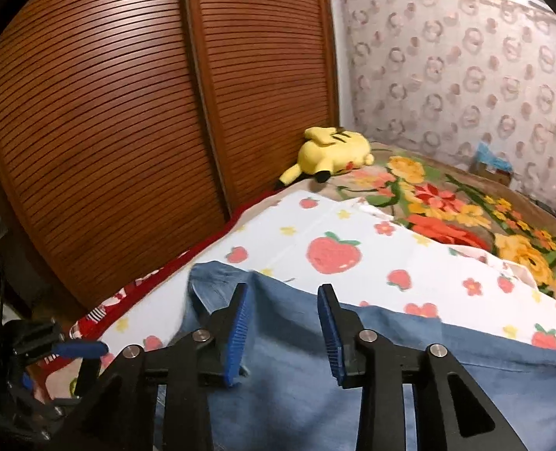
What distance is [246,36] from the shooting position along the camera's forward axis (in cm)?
74.9

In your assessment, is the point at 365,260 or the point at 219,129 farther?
the point at 219,129

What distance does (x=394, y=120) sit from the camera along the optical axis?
1944 mm

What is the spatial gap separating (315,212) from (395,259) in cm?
18.0

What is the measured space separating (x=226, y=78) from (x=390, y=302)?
864 millimetres

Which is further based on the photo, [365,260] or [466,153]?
[466,153]

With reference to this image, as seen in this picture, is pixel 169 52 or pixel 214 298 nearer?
pixel 214 298

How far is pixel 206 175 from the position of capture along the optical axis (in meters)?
0.899

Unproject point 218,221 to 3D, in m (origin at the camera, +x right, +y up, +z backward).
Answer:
(-0.250, 0.018, -1.034)

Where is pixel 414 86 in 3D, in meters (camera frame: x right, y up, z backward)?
(1.149, 1.188, -1.646)

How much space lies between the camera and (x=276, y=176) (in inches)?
46.10

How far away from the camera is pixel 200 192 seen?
90.5 cm

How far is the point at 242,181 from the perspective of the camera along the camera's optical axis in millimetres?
1030

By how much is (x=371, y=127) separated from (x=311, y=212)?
207.1 cm

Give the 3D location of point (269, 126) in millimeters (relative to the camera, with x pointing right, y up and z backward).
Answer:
(-39, 430, -1024)

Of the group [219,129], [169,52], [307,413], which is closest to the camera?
[307,413]

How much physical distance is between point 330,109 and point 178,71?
2.959 ft

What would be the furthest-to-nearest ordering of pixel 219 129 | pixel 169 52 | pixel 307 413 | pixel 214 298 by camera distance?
pixel 219 129 → pixel 169 52 → pixel 214 298 → pixel 307 413

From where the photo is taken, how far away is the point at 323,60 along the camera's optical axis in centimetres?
109.7

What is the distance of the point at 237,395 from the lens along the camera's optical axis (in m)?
0.212

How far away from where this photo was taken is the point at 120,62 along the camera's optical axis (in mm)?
492

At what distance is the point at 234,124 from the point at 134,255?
1.985 ft

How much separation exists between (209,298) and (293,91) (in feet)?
3.442
